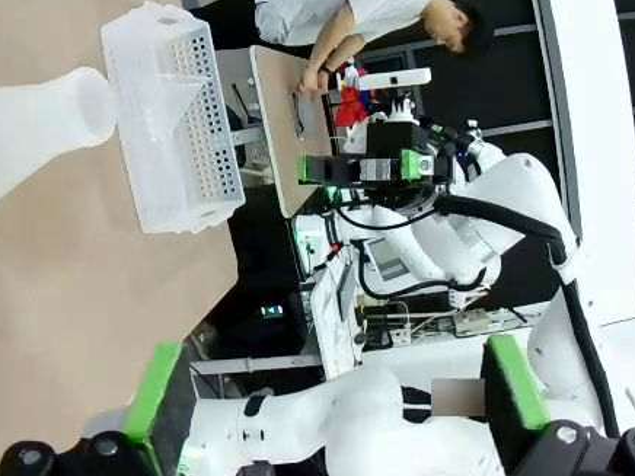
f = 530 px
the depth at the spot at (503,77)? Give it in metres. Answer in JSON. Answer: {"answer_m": 4.357}
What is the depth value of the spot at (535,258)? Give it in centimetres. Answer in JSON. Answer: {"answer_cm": 462.9}
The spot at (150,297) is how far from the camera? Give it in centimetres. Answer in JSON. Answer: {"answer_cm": 63.1}
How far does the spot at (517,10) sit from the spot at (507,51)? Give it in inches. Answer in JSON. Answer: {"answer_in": 15.3}
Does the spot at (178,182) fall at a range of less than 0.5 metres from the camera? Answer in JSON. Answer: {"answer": false}
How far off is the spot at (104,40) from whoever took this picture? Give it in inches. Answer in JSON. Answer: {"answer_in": 23.0}
